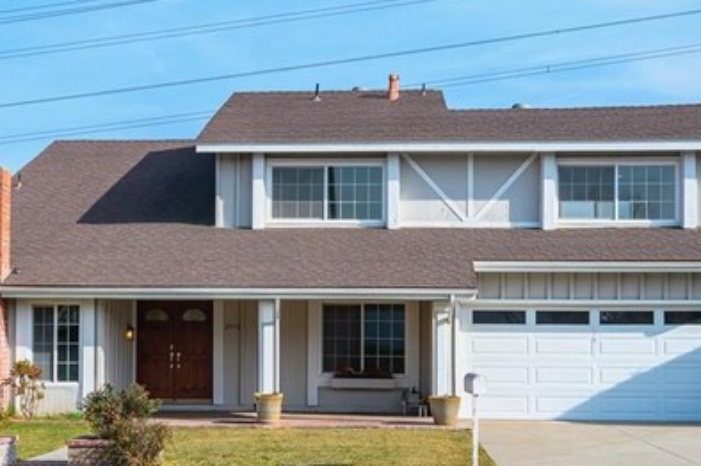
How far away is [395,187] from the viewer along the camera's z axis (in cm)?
2288

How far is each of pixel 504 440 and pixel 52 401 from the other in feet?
28.2

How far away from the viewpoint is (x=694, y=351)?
21.4m

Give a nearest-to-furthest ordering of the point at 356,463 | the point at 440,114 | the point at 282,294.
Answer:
the point at 356,463
the point at 282,294
the point at 440,114

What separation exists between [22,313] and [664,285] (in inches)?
481

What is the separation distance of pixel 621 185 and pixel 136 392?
12.2 metres

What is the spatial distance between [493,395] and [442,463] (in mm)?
6555

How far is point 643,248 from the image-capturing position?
21.6 m

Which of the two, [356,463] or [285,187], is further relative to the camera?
[285,187]

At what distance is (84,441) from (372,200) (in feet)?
34.7

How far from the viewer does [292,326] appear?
72.7ft

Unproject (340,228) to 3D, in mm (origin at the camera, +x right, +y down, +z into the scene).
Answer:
(-204, -90, 22946)

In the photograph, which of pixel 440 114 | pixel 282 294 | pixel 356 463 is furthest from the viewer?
pixel 440 114

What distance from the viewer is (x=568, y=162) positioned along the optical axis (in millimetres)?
22873

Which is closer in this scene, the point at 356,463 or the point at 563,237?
the point at 356,463

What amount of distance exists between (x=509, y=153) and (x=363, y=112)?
3612 millimetres

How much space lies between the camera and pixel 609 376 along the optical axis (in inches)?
842

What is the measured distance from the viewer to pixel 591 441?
1778 cm

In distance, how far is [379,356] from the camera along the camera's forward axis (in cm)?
2204

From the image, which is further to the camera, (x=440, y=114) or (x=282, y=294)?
(x=440, y=114)

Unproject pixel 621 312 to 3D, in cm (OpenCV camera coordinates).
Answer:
(516, 151, 2148)

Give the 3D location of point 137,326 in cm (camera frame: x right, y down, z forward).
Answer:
(-436, 191, 2262)

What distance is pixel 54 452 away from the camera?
1628cm
